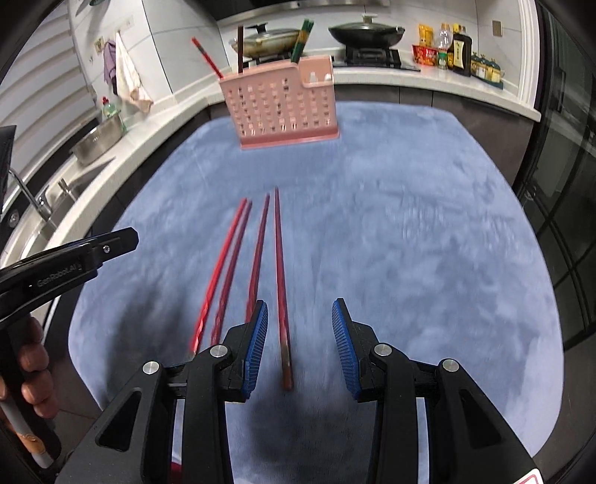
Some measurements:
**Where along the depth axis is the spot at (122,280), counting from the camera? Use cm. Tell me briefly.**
The spot at (122,280) appears at a camera distance of 25.9 cm.

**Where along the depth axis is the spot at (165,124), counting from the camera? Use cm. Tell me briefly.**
The spot at (165,124) appears at a camera distance of 50.9 cm.

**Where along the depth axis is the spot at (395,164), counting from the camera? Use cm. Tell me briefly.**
The spot at (395,164) appears at a camera distance of 29.9 cm.

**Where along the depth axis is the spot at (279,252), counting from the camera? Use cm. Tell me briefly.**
The spot at (279,252) appears at a camera distance of 24.0 cm.

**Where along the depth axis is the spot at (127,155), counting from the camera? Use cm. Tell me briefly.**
The spot at (127,155) appears at a camera distance of 42.1 cm.

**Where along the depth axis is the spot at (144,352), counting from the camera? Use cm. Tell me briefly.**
The spot at (144,352) appears at a camera distance of 19.1 cm.

